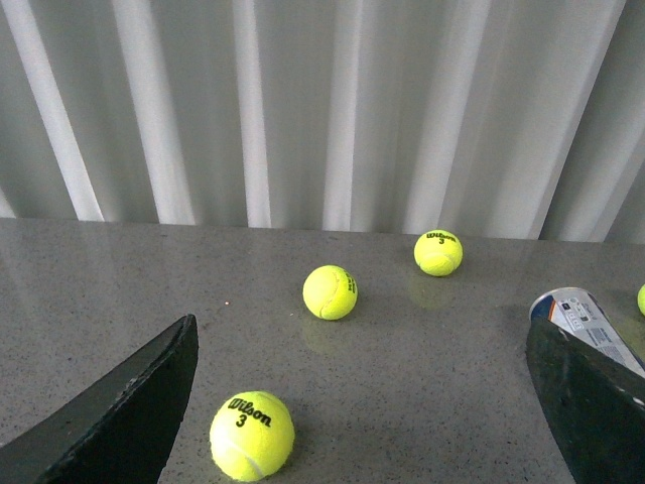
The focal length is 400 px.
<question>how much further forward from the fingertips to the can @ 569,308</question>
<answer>Close to 23.9 cm.</answer>
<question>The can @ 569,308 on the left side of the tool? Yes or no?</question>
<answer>no</answer>
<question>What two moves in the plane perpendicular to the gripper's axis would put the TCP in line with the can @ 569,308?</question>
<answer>You'd move 24.0 cm right and 18.3 cm down.</answer>
